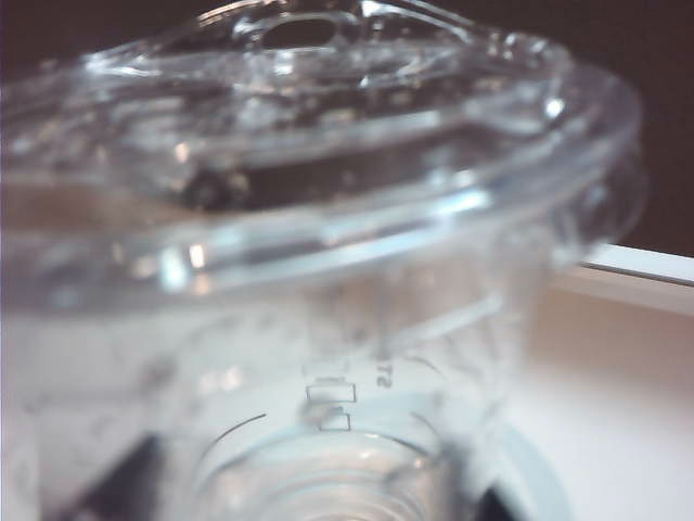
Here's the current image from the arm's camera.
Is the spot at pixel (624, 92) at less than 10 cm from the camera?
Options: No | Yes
No
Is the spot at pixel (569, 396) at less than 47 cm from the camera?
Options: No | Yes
Yes
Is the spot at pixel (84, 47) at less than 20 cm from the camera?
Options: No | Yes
No
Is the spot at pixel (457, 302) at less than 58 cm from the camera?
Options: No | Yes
Yes
